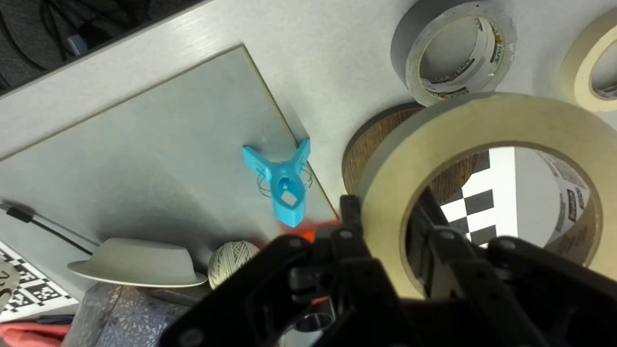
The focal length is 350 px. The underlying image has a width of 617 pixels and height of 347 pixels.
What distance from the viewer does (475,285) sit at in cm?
9.2

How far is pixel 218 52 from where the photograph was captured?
13.79 inches

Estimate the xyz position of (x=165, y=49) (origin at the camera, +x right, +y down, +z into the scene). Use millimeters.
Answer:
(-140, -120, 343)

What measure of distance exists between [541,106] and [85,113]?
408 mm

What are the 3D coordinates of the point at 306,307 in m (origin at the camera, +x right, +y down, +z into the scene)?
(-0.001, 0.046, 0.123)

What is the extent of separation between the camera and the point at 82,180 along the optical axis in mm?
429

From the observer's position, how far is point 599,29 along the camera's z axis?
1.165ft

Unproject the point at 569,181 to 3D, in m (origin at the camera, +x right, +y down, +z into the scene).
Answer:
(0.114, 0.003, 0.155)

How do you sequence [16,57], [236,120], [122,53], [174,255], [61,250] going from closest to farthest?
[122,53], [236,120], [174,255], [61,250], [16,57]

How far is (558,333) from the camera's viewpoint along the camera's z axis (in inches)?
4.04

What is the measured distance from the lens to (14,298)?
0.57 m

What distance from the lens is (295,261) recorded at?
0.365 feet

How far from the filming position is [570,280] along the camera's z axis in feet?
0.33

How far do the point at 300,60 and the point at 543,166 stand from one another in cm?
36.6

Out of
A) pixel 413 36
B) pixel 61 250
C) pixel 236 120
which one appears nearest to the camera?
pixel 413 36

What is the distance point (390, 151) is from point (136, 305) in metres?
0.48

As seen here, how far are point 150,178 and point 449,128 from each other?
39.0 cm

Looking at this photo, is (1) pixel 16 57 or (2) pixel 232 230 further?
(1) pixel 16 57

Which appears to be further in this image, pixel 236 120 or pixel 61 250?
pixel 61 250

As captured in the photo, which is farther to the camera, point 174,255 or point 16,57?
point 16,57

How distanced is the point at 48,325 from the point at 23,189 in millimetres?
307

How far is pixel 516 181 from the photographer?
0.50 meters

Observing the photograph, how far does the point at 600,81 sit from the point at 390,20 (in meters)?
0.27
